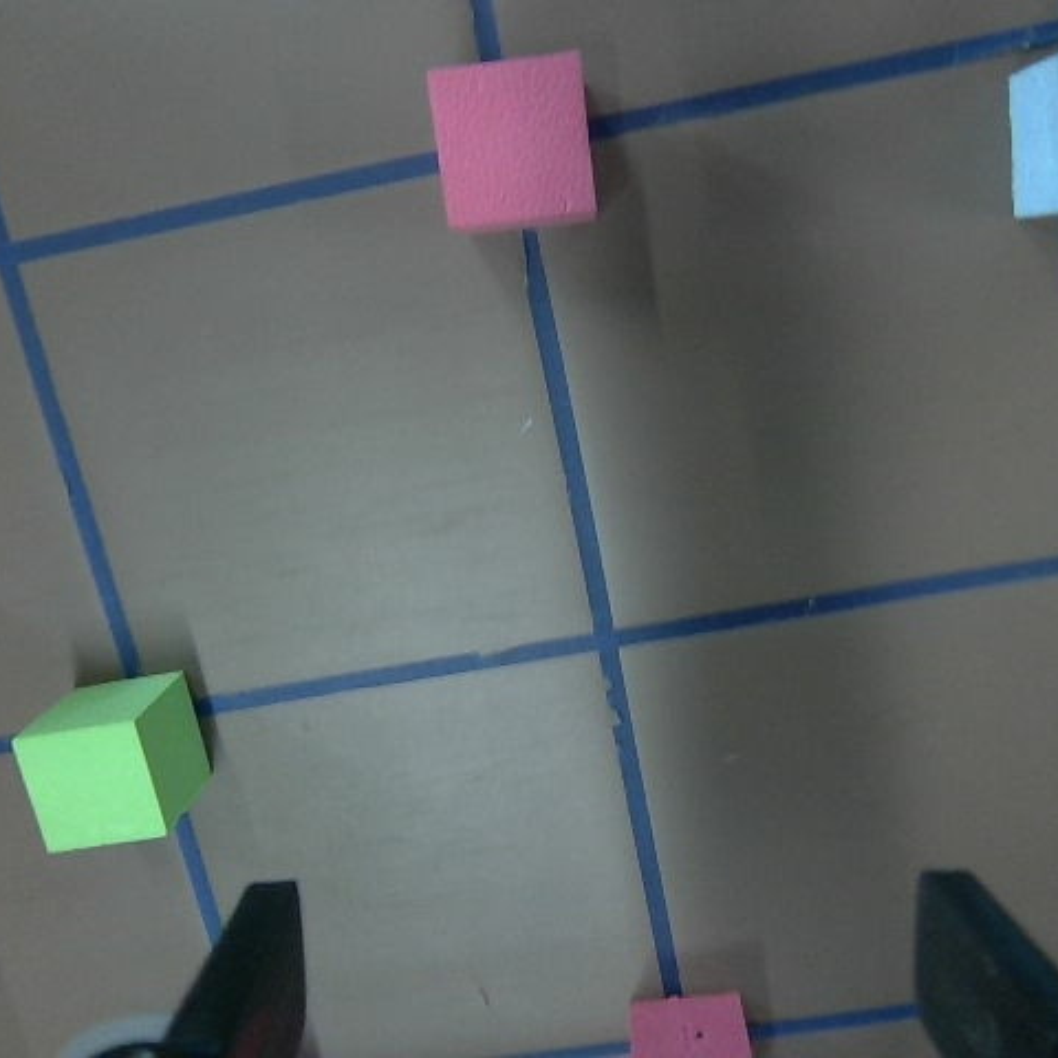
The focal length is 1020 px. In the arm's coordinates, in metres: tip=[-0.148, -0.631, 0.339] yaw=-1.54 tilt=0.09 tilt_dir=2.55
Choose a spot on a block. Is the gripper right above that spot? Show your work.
Block: at (510, 120)
Where the gripper would land: (592, 520)
Error right in the picture: about -0.030 m
Error up in the picture: about 0.170 m
Picture right, in the arm's axes = (cos(yaw), sin(yaw)) = (cos(-1.54), sin(-1.54)) = (0.031, -1.000)
Picture up, in the arm's axes = (-sin(yaw), cos(yaw)) = (1.000, 0.031)
Move = error right * picture right + error up * picture up = -0.030 * (0.031, -1.000) + 0.170 * (1.000, 0.031) = (0.169, 0.035) m
New position = tip + move = (-0.148, -0.631) + (0.169, 0.035) = (0.021, -0.596) m
Length of the move = sqrt(0.169^2 + 0.035^2) = 0.173 m
Lined up (within 0.02 m)? 0.173 >= 0.02, so no
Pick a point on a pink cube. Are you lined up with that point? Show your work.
Pink cube: at (702, 1026)
Where the gripper would land: (592, 520)
Error right in the picture: about 0.054 m
Error up in the picture: about -0.266 m
Picture right, in the arm's axes = (cos(yaw), sin(yaw)) = (cos(-1.54), sin(-1.54)) = (0.031, -1.000)
Picture up, in the arm's axes = (-sin(yaw), cos(yaw)) = (1.000, 0.031)
Move = error right * picture right + error up * picture up = 0.054 * (0.031, -1.000) + (-0.266) * (1.000, 0.031) = (-0.264, -0.062) m
New position = tip + move = (-0.148, -0.631) + (-0.264, -0.062) = (-0.412, -0.693) m
Length of the move = sqrt((-0.264)^2 + (-0.062)^2) = 0.271 m
Lined up (within 0.02 m)? 0.271 >= 0.02, so no
